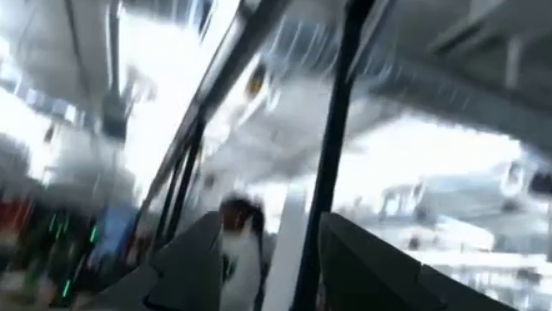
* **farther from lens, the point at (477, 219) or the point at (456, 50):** the point at (477, 219)
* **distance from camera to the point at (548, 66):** 2.42 meters
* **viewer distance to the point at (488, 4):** 1.96 meters
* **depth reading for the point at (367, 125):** 3.78 meters
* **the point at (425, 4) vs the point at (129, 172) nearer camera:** the point at (425, 4)
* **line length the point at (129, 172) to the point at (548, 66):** 4.20 meters
